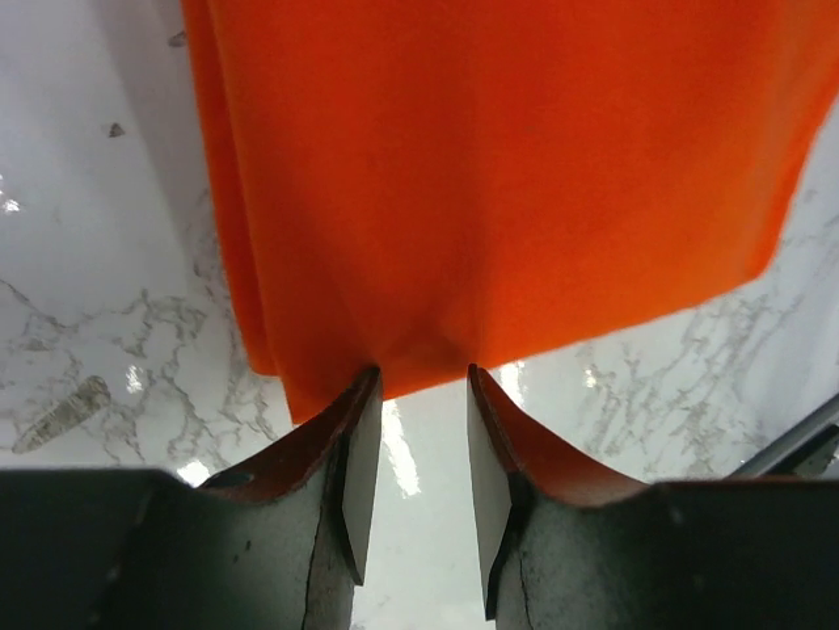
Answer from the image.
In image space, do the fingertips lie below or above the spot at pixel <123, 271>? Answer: Below.
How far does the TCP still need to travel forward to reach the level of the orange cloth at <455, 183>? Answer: 0.036m.
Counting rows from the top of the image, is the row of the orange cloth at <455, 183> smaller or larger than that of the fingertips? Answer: Smaller.
